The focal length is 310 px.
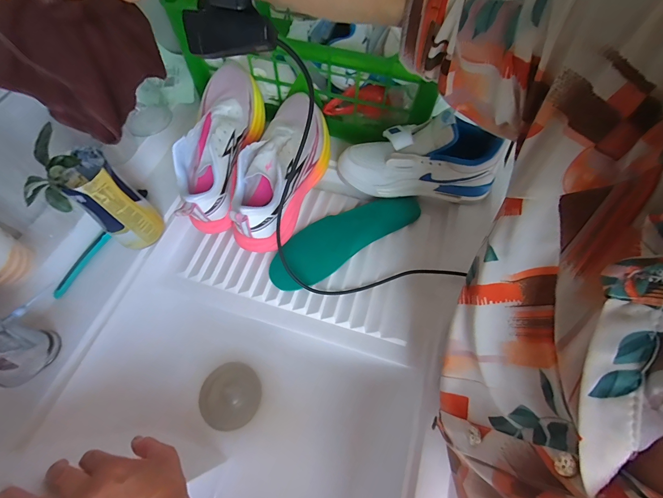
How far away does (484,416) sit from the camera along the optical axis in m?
0.23

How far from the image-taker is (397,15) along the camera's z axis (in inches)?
9.85

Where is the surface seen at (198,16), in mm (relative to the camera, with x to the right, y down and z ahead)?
(-106, -185, 247)

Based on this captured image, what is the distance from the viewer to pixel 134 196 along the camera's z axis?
16.07 inches

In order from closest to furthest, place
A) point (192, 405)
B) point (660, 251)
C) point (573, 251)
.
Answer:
1. point (660, 251)
2. point (573, 251)
3. point (192, 405)

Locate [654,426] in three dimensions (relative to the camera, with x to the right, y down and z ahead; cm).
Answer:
(14.4, 7.9, 14.0)

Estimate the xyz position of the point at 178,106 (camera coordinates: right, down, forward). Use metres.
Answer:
(-0.273, -0.255, 0.553)

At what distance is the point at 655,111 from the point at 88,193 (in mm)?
467

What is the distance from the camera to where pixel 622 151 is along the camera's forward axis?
0.16 meters

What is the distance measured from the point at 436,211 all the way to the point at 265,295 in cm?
30.3

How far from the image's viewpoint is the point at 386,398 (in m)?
0.49

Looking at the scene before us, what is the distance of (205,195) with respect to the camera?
434mm

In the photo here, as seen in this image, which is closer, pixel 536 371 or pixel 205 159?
pixel 536 371

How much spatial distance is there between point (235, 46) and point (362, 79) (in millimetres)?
250

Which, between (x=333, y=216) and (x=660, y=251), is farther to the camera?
(x=333, y=216)

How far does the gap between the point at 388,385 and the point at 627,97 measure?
1.498 ft

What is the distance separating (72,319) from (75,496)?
22.0 centimetres

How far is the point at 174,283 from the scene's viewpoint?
1.573 ft

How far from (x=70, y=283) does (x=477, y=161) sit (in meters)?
0.58

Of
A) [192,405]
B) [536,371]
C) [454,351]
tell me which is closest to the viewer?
[536,371]

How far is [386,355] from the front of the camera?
16.49 inches

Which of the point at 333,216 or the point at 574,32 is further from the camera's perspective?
the point at 333,216

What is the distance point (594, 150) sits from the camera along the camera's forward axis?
0.16m
